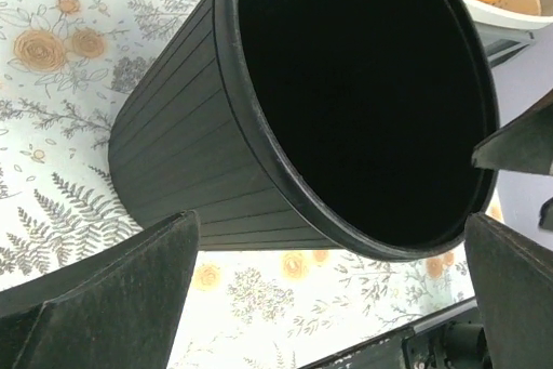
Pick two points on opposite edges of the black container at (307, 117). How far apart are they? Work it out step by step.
Real size ≈ 25.1 cm
Edge pixels: (154, 65), (491, 85)
Size in the image = √((491 - 154)² + (85 - 65)²) = 338 px
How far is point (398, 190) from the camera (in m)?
0.38
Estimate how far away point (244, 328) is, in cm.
47.2
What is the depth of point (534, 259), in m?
0.10
